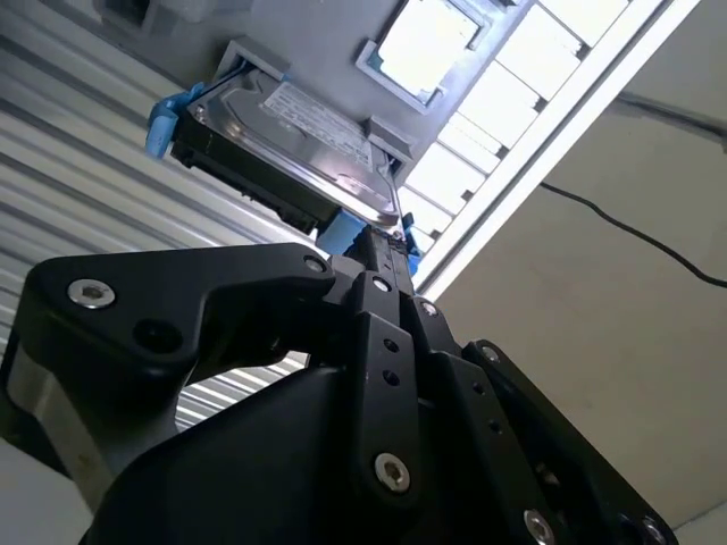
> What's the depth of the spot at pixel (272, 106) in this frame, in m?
0.211 m
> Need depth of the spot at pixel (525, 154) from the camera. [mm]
330 mm
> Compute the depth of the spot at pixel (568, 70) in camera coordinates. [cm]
29.9 cm
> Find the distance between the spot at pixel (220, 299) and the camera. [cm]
8.6 cm
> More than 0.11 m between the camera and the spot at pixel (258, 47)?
yes
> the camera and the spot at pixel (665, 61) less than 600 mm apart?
no
